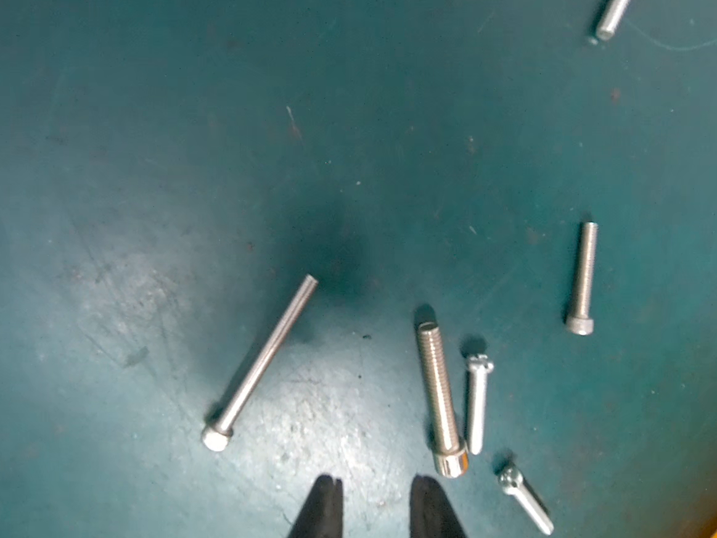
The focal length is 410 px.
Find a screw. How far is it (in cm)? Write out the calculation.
Pixel: (448, 446)
Opposite edges: (423, 322), (454, 477)
Size in pixels = sqrt((454 - 423)**2 + (477 - 322)**2) = 158 px
Physical size ~ 5.2 cm
Distance from the camera = focal length * physical size / size in pixels = 410 * 5.2 / 158 = 13.5 cm
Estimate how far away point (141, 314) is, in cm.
11.3
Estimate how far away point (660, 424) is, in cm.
16.1
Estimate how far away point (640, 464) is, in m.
0.163
